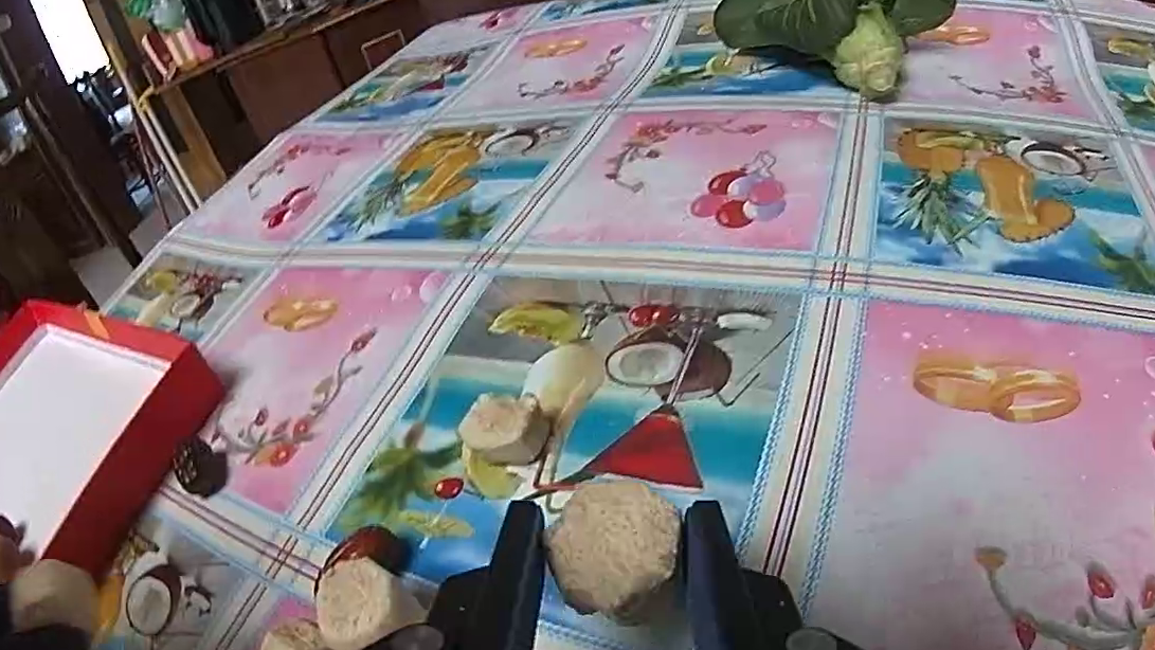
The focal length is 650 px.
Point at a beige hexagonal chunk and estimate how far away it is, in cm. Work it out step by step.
Position in the image: (617, 552)
Edges: (613, 477), (613, 620)
Size in the image = 620 − 477 = 143 px
Physical size ≈ 2.6 cm
Depth = focal length × physical size ÷ size in the image = 650 × 2.6 ÷ 143 = 11.8 cm
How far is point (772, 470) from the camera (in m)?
0.17
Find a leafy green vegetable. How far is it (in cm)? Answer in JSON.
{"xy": [840, 1], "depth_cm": 29.1}
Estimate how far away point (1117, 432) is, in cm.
14.4
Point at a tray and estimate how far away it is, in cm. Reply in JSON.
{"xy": [183, 393], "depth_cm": 23.1}
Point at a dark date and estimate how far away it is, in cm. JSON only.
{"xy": [199, 467], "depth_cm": 20.7}
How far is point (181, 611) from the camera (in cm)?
17.4
